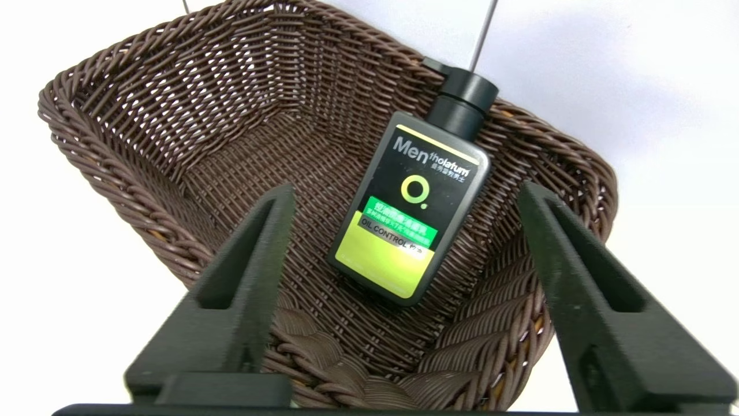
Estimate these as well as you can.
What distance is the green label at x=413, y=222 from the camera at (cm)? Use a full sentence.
From where the picture was taken, the green label at x=413, y=222 is about 21.3 centimetres away.

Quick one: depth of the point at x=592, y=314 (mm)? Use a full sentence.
From the lens, the point at x=592, y=314 is about 76 millimetres away.

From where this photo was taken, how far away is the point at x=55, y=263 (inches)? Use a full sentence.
From the lens, the point at x=55, y=263 is about 10.1 inches away.

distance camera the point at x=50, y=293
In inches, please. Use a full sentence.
From where the picture was taken, the point at x=50, y=293 is about 9.6 inches away.

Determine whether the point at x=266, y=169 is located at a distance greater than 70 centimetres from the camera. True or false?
false

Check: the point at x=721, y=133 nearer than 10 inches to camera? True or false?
true

